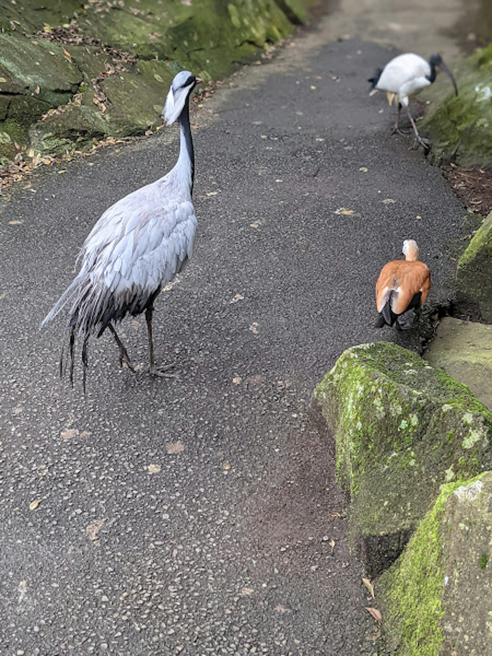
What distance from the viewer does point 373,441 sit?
3355mm

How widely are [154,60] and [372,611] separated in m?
8.11

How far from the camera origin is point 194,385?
4512mm

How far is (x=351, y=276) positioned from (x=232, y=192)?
196 cm

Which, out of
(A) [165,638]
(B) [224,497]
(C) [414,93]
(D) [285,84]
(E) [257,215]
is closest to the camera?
(A) [165,638]

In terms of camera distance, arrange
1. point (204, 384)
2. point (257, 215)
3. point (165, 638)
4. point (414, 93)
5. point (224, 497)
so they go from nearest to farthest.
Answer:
point (165, 638), point (224, 497), point (204, 384), point (257, 215), point (414, 93)

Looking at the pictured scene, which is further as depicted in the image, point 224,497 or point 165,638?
point 224,497

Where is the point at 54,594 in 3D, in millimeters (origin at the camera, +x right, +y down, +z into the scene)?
(-894, 1242, 3188)

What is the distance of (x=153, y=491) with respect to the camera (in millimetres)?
3746

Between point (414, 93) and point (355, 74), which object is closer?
point (414, 93)

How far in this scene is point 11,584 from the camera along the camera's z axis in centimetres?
322

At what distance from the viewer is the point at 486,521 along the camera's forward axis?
99.1 inches

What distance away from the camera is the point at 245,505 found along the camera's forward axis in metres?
3.67

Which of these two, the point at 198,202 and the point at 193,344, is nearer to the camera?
the point at 193,344

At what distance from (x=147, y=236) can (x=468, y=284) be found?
2574 millimetres

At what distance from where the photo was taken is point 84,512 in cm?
361

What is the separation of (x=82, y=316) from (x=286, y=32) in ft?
35.1

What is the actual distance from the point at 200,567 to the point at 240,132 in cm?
636

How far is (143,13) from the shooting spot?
9.88m

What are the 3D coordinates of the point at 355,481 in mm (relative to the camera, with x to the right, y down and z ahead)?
(544, 765, 3398)

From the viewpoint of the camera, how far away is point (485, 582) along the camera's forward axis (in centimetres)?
248

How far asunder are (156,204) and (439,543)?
2764 millimetres

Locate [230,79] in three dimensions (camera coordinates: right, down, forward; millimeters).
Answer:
(-236, -3788, 10430)
